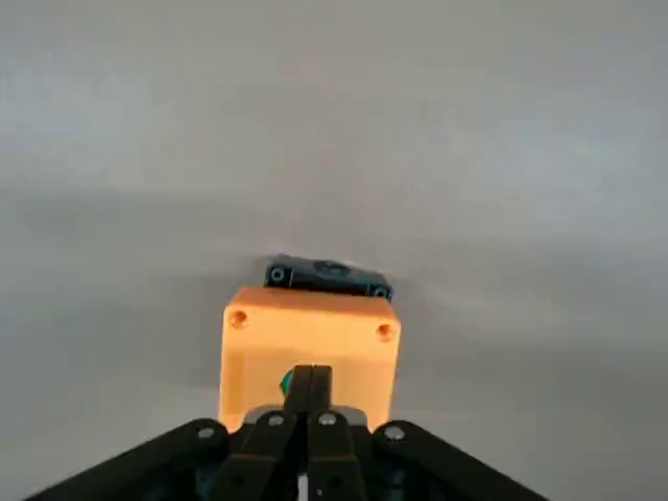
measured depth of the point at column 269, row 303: 17.4 cm
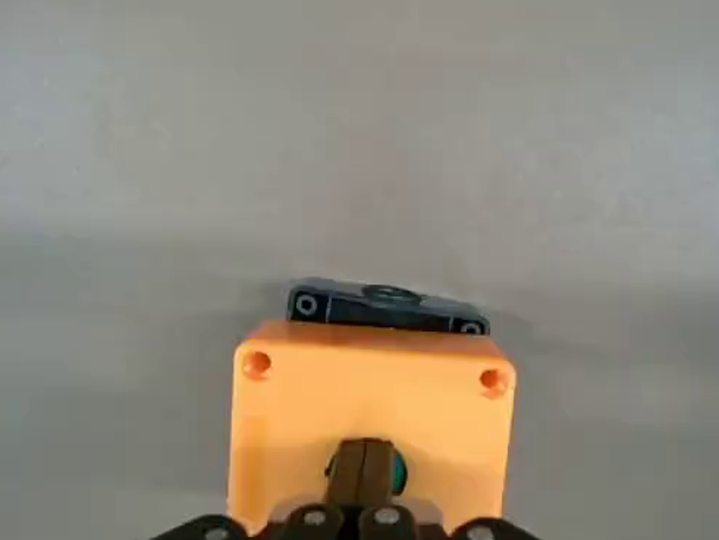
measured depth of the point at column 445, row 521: 15.5 cm
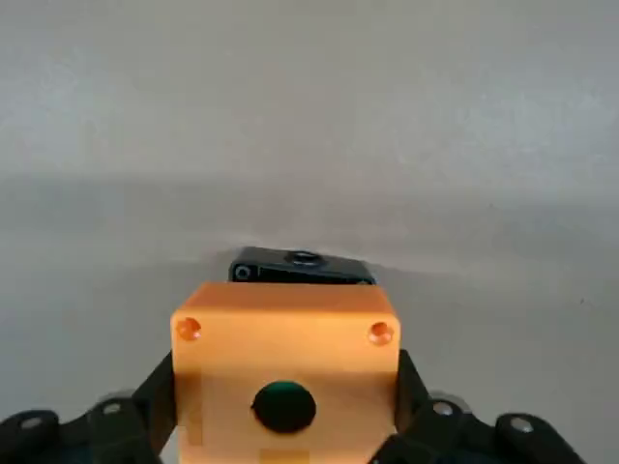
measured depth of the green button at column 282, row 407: 13.1 cm
